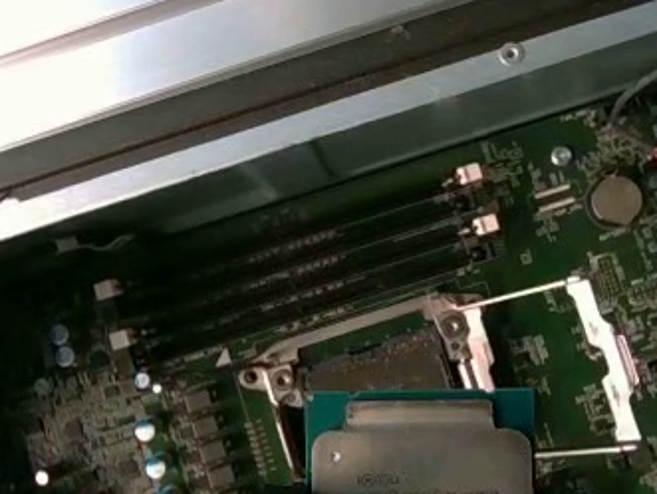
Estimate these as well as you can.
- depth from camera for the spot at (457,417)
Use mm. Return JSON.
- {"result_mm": 151}
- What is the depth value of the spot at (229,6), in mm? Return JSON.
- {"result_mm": 250}
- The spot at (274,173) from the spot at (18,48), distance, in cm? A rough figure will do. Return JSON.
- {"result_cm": 9}
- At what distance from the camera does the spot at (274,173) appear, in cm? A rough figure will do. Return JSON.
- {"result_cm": 28}
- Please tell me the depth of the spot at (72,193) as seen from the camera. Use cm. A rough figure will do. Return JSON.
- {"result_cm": 18}
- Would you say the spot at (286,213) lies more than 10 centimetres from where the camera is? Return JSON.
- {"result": true}
